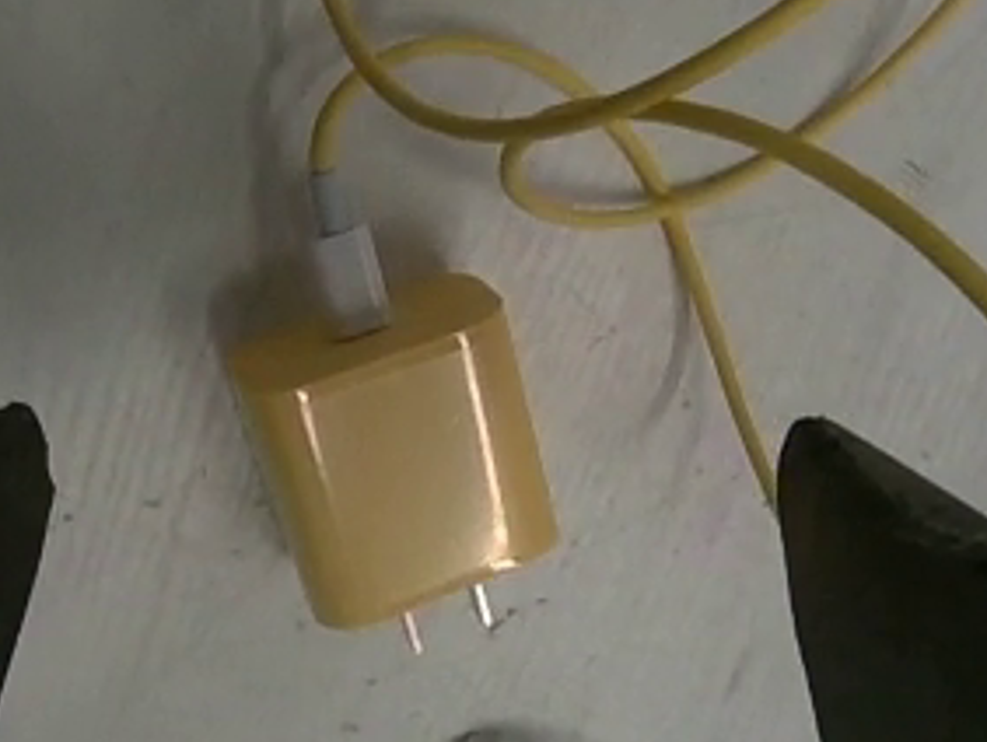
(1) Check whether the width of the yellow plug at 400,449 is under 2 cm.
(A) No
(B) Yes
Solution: A
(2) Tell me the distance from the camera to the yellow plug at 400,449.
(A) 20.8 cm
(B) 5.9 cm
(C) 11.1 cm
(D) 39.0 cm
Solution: A
